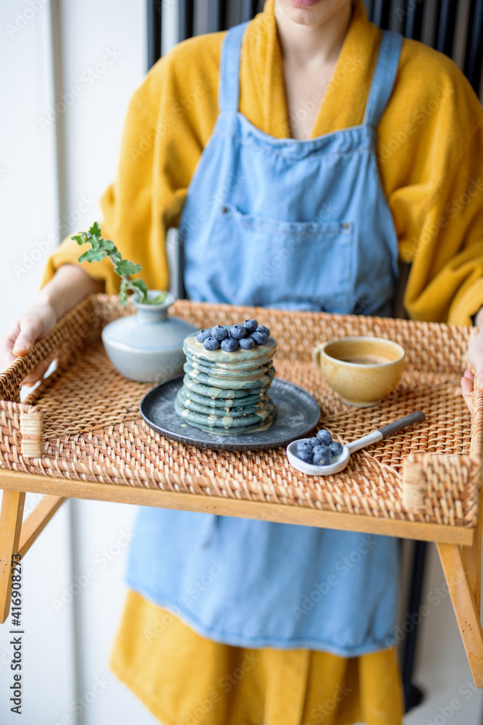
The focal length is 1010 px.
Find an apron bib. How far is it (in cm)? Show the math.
Location: (310, 267)
Opposite edges: (245, 24), (266, 646)
Span in pixels = sqrt((266 - 245)^2 + (646 - 24)^2) = 622 px
True span: about 84.9 cm
Depth = focal length * true span / span in pixels = 1010 * 84.9 / 622 = 137.9 cm
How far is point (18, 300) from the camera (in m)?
1.681
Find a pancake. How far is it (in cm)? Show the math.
Location: (227, 388)
Opposite edges: (182, 387), (269, 388)
Span in pixels = sqrt((269 - 182)^2 + (388 - 387)^2) = 87 px
True span: about 9.5 cm
Depth = focal length * true span / span in pixels = 1010 * 9.5 / 87 = 110.3 cm
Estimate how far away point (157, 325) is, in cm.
123.8
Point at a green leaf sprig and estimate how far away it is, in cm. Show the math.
Location: (118, 264)
Opposite edges: (82, 231), (159, 304)
Span in pixels = sqrt((159 - 82)^2 + (304 - 231)^2) = 106 px
True span: about 12.9 cm
Depth = focal length * true span / span in pixels = 1010 * 12.9 / 106 = 122.9 cm
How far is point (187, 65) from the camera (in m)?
1.333
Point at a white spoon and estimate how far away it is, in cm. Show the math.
Location: (350, 446)
Opposite edges: (294, 467), (424, 417)
Span in pixels = sqrt((424 - 294)^2 + (467 - 417)^2) = 139 px
True span: about 14.8 cm
Depth = focal length * true span / span in pixels = 1010 * 14.8 / 139 = 107.5 cm
